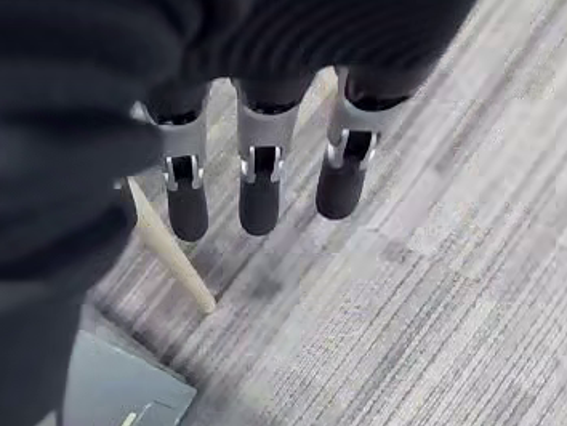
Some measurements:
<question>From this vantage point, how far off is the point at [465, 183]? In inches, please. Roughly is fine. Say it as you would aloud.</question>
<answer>twenty-eight inches</answer>
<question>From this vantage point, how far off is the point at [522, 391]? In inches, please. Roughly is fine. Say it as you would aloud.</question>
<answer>twenty-three inches</answer>
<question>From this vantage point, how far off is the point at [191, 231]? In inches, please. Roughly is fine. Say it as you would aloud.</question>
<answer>eight inches</answer>
